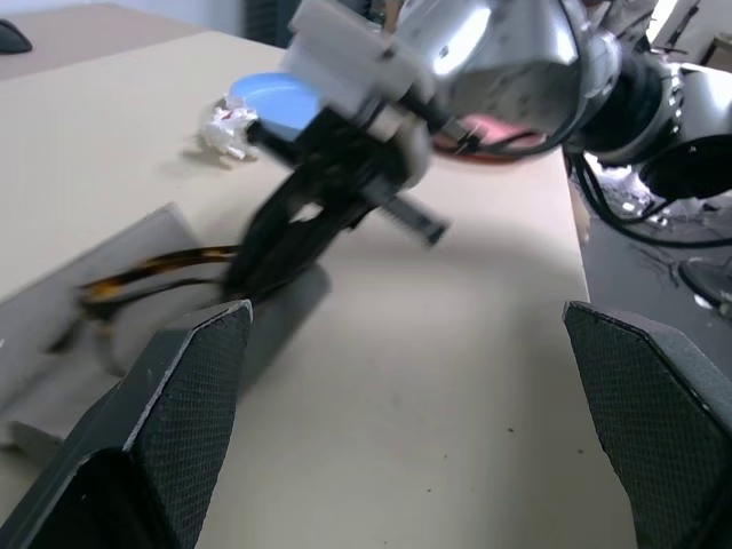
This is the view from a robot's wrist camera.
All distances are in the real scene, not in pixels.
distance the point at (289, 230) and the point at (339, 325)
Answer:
0.074 m.
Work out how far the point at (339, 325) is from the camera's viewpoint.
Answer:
0.270 m.
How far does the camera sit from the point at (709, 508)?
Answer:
0.060 m.
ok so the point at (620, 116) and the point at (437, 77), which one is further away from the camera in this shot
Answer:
The point at (620, 116).
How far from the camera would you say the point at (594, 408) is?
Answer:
0.090 m.
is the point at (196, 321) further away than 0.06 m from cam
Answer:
Yep.
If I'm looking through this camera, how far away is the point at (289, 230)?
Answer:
0.221 m.
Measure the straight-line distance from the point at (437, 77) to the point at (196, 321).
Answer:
0.173 m.
